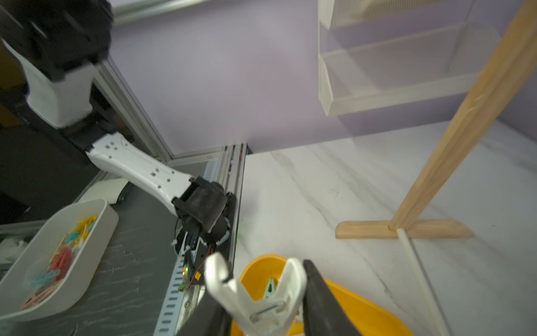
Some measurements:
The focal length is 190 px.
sideways alignment to the white rod at 431,301: 25 centimetres to the right
TCP to the white rod at 431,301 along tool axis: 11 centimetres
Cam view up-or-down from the tool axis for the white rod at 431,301: Down
